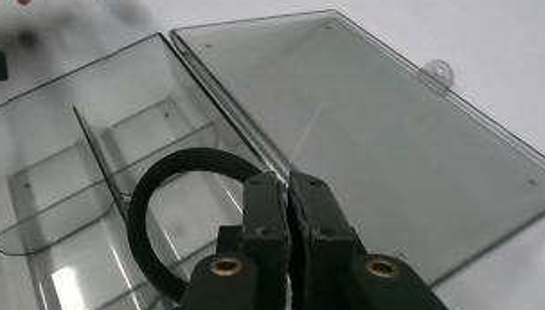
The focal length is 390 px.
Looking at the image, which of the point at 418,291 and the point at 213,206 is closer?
the point at 418,291

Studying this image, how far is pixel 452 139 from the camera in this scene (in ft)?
0.701

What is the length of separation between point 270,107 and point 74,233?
13.0 cm

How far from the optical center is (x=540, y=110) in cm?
22.1

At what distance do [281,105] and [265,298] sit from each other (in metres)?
0.175

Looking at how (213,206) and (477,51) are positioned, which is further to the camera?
(477,51)

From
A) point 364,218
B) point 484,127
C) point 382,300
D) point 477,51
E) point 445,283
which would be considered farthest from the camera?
point 477,51

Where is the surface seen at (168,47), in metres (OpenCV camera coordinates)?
(-0.057, -0.058, 0.210)

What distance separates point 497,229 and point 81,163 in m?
0.217

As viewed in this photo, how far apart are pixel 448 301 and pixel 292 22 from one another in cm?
20.8

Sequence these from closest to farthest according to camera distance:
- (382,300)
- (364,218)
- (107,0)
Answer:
(382,300) < (364,218) < (107,0)

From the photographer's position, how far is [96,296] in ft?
0.560

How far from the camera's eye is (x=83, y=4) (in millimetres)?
331

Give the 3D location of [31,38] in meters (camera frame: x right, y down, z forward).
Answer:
(-0.196, -0.095, 0.307)

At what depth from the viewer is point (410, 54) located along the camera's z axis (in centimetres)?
25.7

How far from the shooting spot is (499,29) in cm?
26.4

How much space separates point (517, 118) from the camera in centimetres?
21.9

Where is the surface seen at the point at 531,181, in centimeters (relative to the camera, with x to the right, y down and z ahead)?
(12.3, 1.3, 19.5)

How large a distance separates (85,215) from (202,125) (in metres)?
0.082

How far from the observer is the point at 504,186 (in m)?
0.194

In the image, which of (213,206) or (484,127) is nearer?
(213,206)

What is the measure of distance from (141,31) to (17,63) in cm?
9.9

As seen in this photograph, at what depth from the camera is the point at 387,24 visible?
278 millimetres
